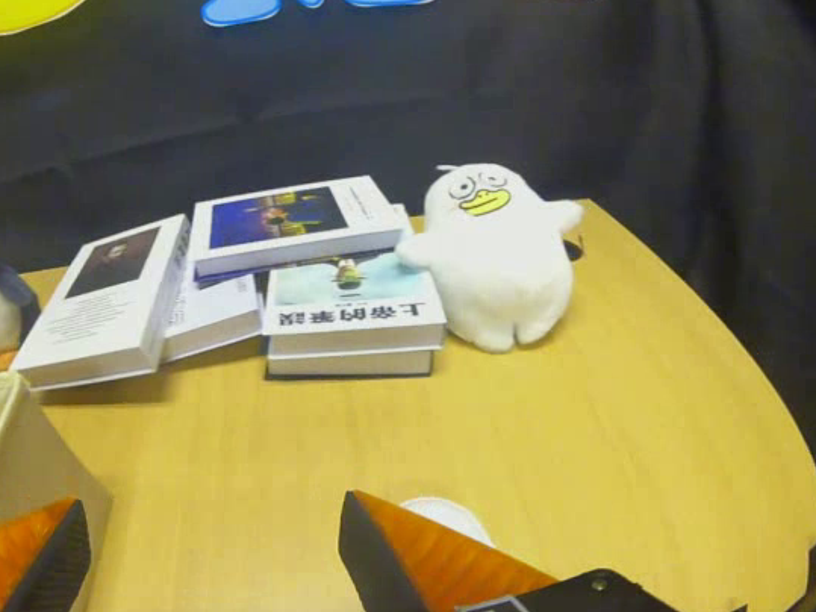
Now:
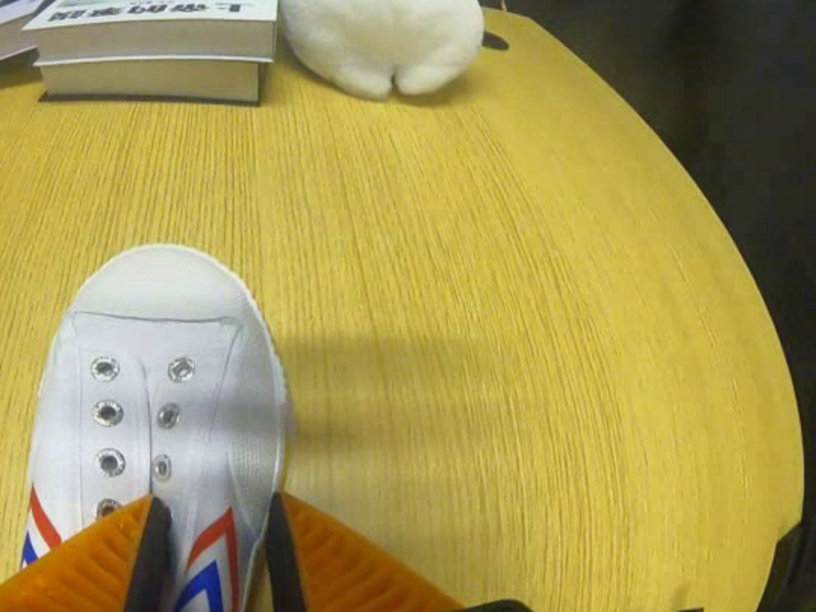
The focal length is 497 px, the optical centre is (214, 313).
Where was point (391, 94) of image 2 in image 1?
[514, 346]
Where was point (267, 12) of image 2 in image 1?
[436, 311]
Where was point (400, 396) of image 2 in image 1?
[550, 552]
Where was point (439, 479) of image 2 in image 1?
hidden
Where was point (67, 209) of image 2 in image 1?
[330, 471]
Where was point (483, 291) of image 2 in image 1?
[588, 480]
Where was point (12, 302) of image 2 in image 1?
[313, 537]
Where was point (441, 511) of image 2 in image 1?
hidden
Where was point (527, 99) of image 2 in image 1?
[599, 312]
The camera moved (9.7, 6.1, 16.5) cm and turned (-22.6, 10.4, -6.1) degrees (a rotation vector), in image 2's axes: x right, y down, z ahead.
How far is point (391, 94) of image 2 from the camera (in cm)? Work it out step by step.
Same point in image 1: (514, 346)
Lens distortion: too large to triangulate
Estimated depth ≈ 31.0 cm
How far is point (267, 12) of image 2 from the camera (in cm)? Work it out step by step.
Same point in image 1: (436, 311)
Lens distortion: too large to triangulate
Estimated depth ≈ 25.4 cm
